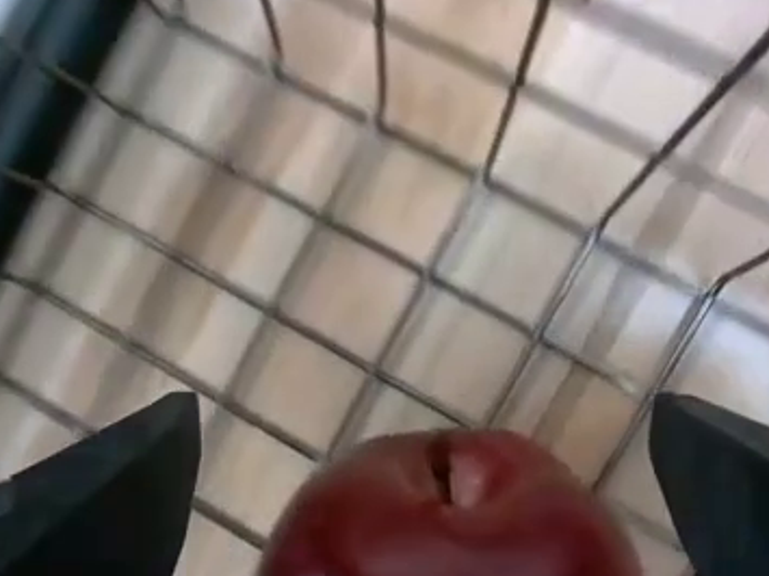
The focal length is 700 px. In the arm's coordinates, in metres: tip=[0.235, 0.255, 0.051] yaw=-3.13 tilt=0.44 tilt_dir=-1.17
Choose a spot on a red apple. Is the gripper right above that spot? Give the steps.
Red apple: pixel (449, 574)
Spot straight below the gripper: (453, 393)
Gap right in the image ≈ 0.003 m
Gap up in the image ≈ -0.022 m
Image right, in the arm's axes = (cos(yaw), sin(yaw)) = (cos(-3.13), sin(-3.13)) = (-1.000, -0.012)
Image up, in the arm's axes = (-sin(yaw), cos(yaw)) = (0.012, -1.000)
Move = gap right × image right + gap up × image up = 0.003 × (-1.000, -0.012) + (-0.022) × (0.012, -1.000) = (-0.003, 0.022) m
Target = tip + move = (0.235, 0.255) + (-0.003, 0.022) = (0.232, 0.277) m
Length of the move = √((-0.003)² + 0.022²) = 0.022 m
Lined up (within 0.02 m)? 0.022 ≥ 0.02, so no
